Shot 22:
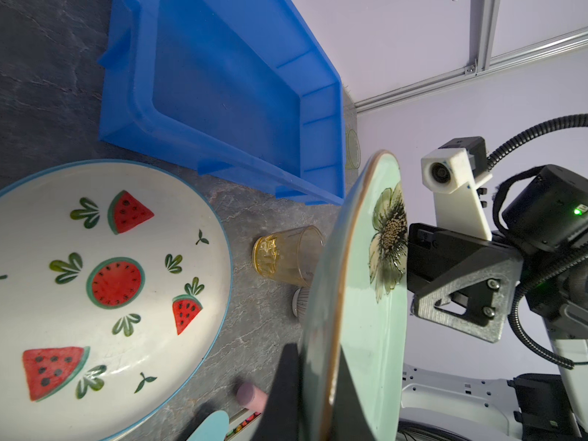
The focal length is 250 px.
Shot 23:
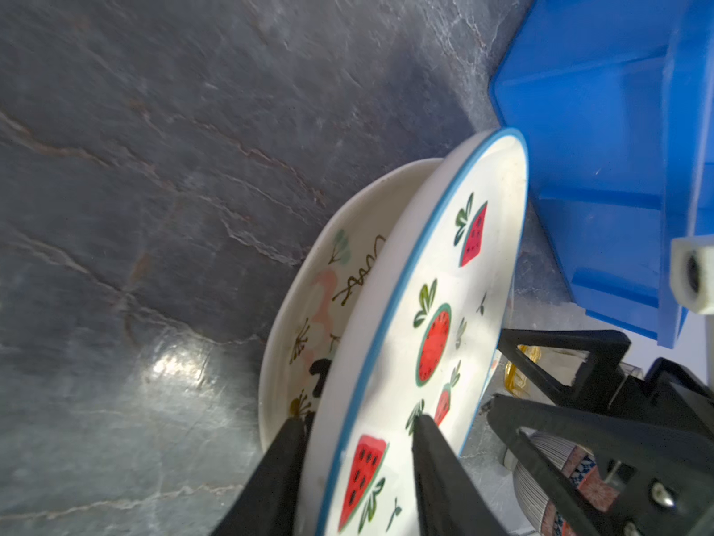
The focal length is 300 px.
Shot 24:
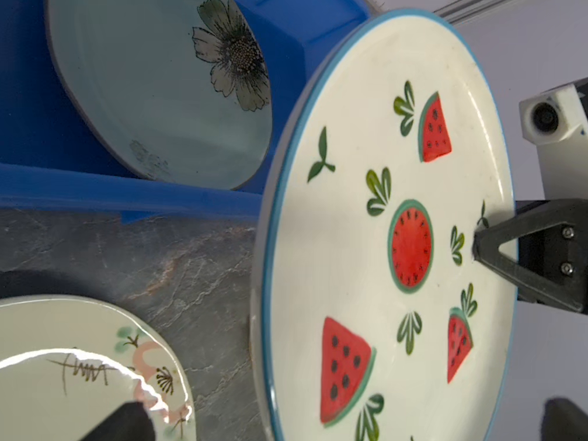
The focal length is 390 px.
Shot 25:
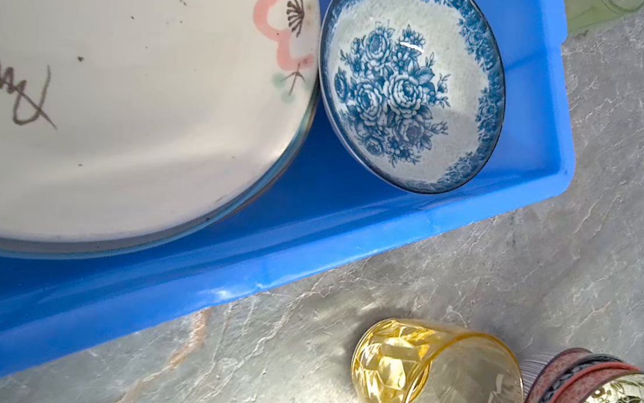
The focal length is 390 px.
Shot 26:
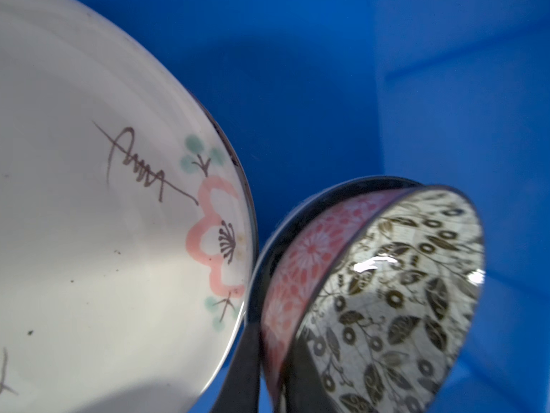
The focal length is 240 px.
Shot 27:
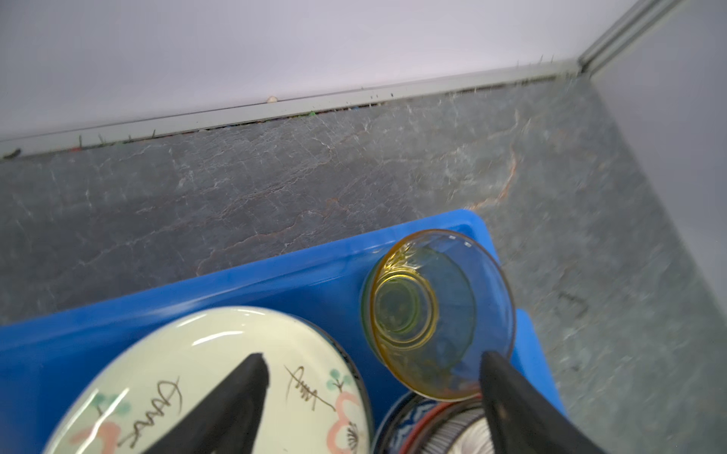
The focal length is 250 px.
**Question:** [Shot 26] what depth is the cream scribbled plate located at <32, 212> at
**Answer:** 97 millimetres.

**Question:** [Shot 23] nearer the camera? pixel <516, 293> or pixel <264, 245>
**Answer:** Pixel <264, 245> is nearer the lens.

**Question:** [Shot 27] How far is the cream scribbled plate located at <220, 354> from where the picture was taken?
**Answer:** Roughly 192 millimetres.

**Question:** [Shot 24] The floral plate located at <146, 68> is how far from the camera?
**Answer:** Looks like 301 millimetres.

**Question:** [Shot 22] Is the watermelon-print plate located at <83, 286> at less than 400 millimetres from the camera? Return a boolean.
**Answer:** True

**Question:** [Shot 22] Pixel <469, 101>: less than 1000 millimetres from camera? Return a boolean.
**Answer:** True

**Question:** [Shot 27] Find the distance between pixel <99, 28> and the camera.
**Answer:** I'd estimate 203 millimetres.

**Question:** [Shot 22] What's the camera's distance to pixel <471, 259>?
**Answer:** It's 182 millimetres away.

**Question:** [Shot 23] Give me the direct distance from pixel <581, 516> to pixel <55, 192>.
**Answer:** About 230 millimetres, straight-line.

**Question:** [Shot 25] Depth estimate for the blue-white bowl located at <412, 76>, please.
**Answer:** About 260 millimetres from the camera.

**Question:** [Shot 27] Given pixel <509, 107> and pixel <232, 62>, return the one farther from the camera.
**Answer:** pixel <509, 107>

